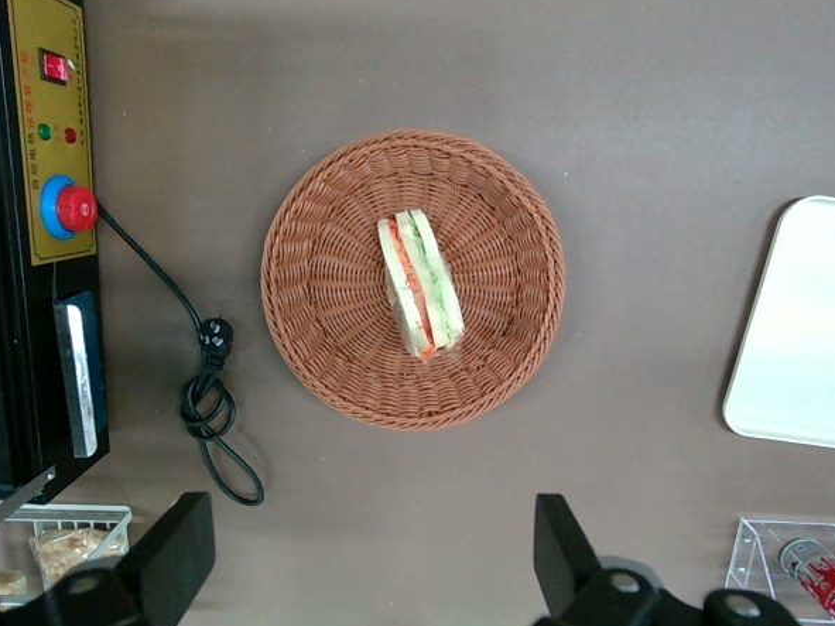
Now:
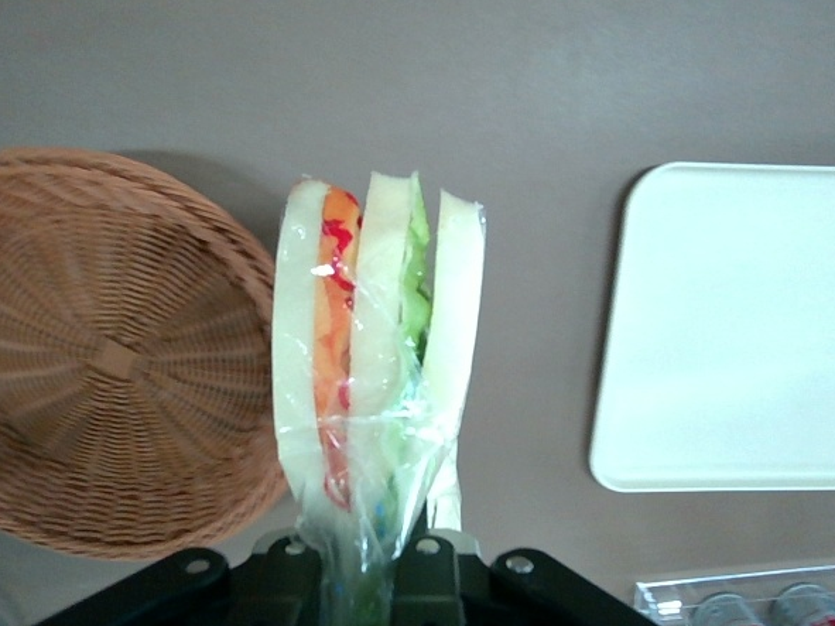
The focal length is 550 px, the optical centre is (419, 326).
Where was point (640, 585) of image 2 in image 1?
[743, 520]
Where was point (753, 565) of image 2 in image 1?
[833, 517]
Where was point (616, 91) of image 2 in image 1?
[783, 143]
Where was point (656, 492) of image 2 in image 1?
[766, 443]
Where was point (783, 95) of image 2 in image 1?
out of view
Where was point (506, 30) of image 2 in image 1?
[716, 95]
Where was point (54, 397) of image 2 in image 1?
[357, 305]
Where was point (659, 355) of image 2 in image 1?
[785, 333]
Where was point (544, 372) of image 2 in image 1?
[699, 336]
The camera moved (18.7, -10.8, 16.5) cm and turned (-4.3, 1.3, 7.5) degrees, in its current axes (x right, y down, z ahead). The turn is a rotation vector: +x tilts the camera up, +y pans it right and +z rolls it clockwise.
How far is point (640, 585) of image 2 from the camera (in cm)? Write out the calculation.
Match in image 1: (743, 520)
Lens distortion: small
Corrected for the turn = (743, 520) rotated by (4.3, -1.3, -7.5) degrees = (739, 431)
Disparity in y = 431 - 585 = -154 px
Pixels from centre = 431 - 326 = 105 px
Depth = (focal length × move down - pixels from centre × move ahead) / disparity = (550 × (-10.8) - 105 × 16.5) / (-154) = (-5940 - 1732.5) / (-154) = -7672.5 / (-154) = 49.8 cm
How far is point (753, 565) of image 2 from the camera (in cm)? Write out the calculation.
Match in image 1: (833, 517)
Lens distortion: small
Corrected for the turn = (833, 517) rotated by (4.3, -1.3, -7.5) degrees = (824, 417)
Disparity in y = 417 - 565 = -148 px
Pixels from centre = 417 - 326 = 91 px
Depth = (focal length × move down - pixels from centre × move ahead) / disparity = (550 × (-10.8) - 91 × 16.5) / (-148) = (-5940 - 1501.5) / (-148) = -7441.5 / (-148) = 50.3 cm
